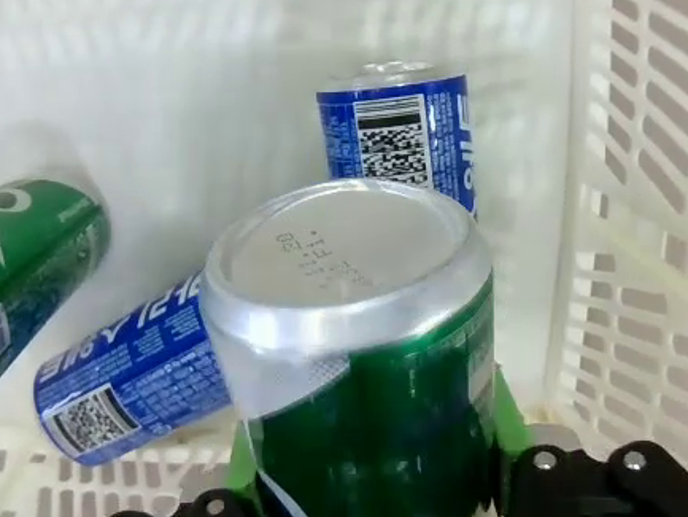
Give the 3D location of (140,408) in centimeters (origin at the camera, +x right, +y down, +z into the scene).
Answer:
(-7.4, 5.5, 19.8)

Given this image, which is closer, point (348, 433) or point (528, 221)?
point (348, 433)

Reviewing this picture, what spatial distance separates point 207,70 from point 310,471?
0.154m

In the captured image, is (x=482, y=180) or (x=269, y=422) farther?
(x=482, y=180)

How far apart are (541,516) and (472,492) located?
0.078 feet

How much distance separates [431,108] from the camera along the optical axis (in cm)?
19.0

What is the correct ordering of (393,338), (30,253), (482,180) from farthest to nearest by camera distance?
(482,180), (30,253), (393,338)

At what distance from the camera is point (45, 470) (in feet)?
0.776

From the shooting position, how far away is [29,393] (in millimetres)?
244

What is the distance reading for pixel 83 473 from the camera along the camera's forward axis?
0.239 metres

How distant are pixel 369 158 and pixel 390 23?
0.183 feet

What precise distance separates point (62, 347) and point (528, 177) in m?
0.215

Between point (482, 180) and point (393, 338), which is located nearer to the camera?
point (393, 338)

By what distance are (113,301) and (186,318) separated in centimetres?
5.6

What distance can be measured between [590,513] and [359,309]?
0.060 metres

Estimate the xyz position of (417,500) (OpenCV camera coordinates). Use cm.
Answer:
(1.5, 4.9, 10.9)

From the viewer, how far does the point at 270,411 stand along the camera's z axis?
0.100 m

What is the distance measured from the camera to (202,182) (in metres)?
0.216

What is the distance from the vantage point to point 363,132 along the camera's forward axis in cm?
19.0

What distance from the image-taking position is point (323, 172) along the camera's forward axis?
0.220 metres

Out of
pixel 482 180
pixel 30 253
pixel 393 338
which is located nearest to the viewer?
pixel 393 338

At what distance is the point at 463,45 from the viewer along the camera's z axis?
0.208 metres

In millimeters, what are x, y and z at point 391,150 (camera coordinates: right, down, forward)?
(16, -37, 192)
